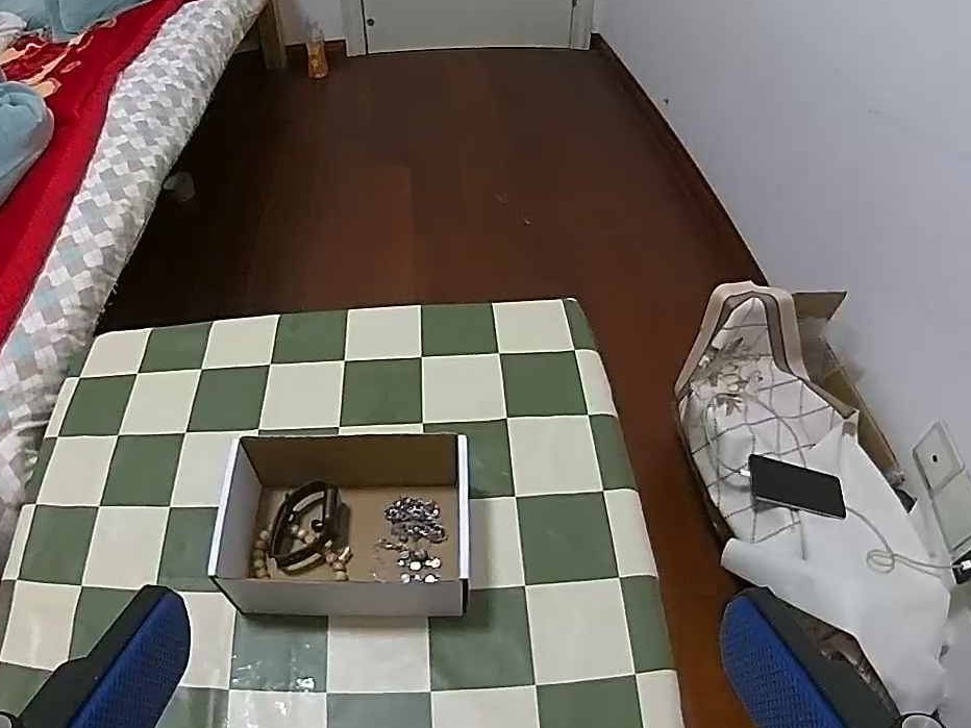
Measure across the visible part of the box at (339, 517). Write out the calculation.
Real span ≈ 13.7 cm
Edge pixels: (339, 435), (339, 616)
Apparent span = 616 - 435 = 181 px
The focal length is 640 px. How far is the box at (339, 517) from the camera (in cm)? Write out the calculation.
Depth = focal length · real span / apparent span = 640 · 13.7 / 181 = 48.4 cm
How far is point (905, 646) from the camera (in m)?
0.591
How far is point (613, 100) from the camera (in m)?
1.911
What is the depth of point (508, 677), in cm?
43.6
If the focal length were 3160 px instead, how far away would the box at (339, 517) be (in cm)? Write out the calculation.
Depth = focal length · real span / apparent span = 3160 · 13.7 / 181 = 239.2 cm
